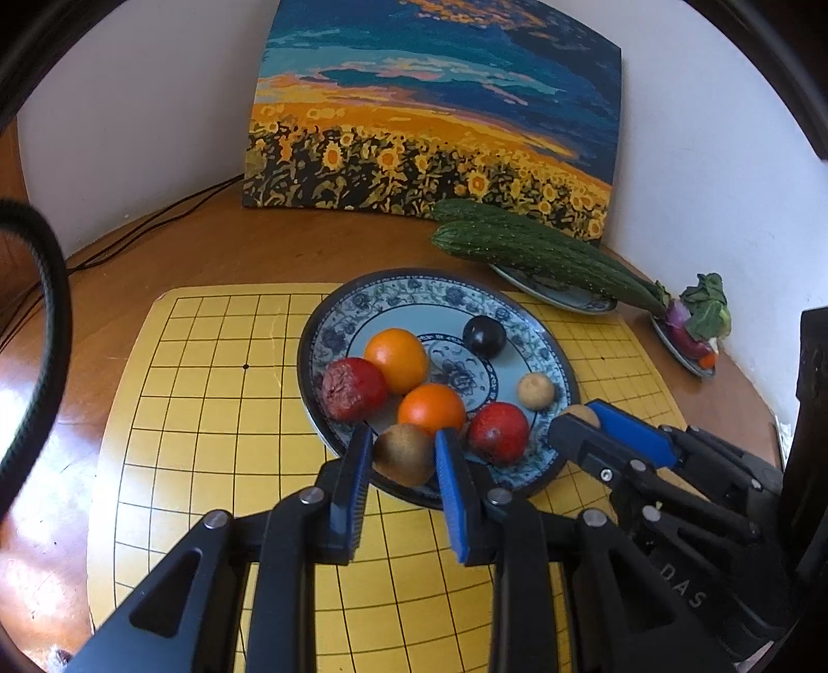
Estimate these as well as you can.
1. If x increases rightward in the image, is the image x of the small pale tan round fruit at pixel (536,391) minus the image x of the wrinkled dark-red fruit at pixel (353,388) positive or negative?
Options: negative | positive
positive
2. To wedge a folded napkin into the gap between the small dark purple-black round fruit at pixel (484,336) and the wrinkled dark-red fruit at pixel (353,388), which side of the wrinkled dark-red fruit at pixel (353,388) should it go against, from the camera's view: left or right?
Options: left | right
right
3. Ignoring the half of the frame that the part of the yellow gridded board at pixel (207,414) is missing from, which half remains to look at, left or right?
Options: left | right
left
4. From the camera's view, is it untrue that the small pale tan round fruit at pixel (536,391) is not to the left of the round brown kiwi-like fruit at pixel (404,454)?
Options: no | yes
no
